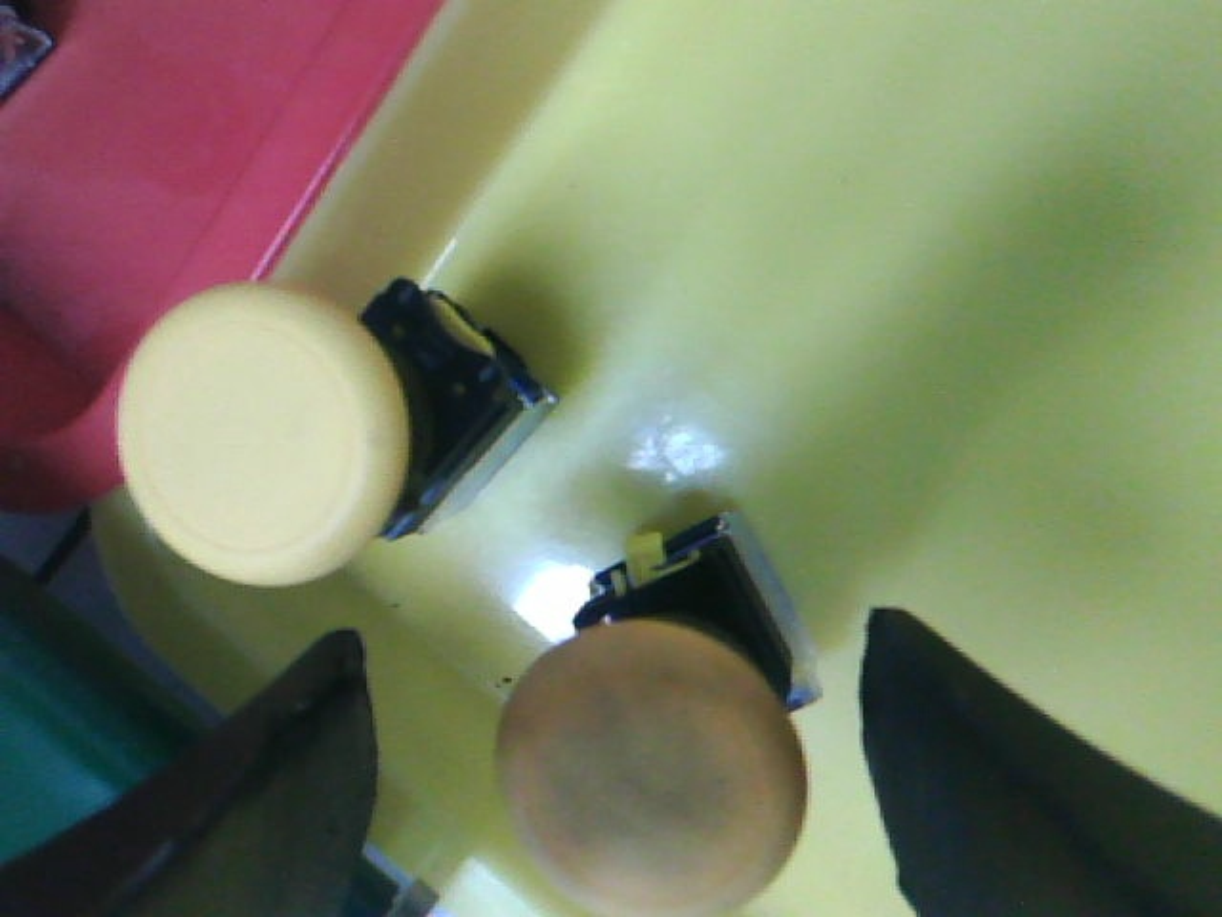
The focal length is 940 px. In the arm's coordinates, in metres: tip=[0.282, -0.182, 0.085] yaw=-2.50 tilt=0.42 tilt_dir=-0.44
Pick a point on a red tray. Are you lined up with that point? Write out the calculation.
Red tray: at (153, 136)
Where the gripper would land: (630, 694)
Error right in the image ≈ -0.114 m
Error up in the image ≈ 0.099 m
Image right, in the arm's axes = (cos(yaw), sin(yaw)) = (cos(-2.50), sin(-2.50)) = (-0.801, -0.598)
Image up, in the arm's axes = (-sin(yaw), cos(yaw)) = (0.598, -0.801)
Move = error right × image right + error up × image up = -0.114 × (-0.801, -0.598) + 0.099 × (0.598, -0.801) = (0.151, -0.011) m
Goal = tip + move = (0.282, -0.182) + (0.151, -0.011) = (0.433, -0.193) m
Distance to move = √(0.151² + (-0.011)²) = 0.151 m
Lined up (within 0.02 m)? 0.151 ≥ 0.02, so no
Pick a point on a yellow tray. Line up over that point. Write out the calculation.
Yellow tray: at (917, 289)
Where the gripper would land: (630, 694)
Error right in the image ≈ 0.041 m
Error up in the image ≈ 0.059 m
Image right, in the arm's axes = (cos(yaw), sin(yaw)) = (cos(-2.50), sin(-2.50)) = (-0.801, -0.598)
Image up, in the arm's axes = (-sin(yaw), cos(yaw)) = (0.598, -0.801)
Move = error right × image right + error up × image up = 0.041 × (-0.801, -0.598) + 0.059 × (0.598, -0.801) = (0.002, -0.072) m
Goal = tip + move = (0.282, -0.182) + (0.002, -0.072) = (0.284, -0.254) m
Distance to move = √(0.002² + (-0.072)²) = 0.072 m
Already lined up (within 0.02 m)? 0.072 ≥ 0.02, so no
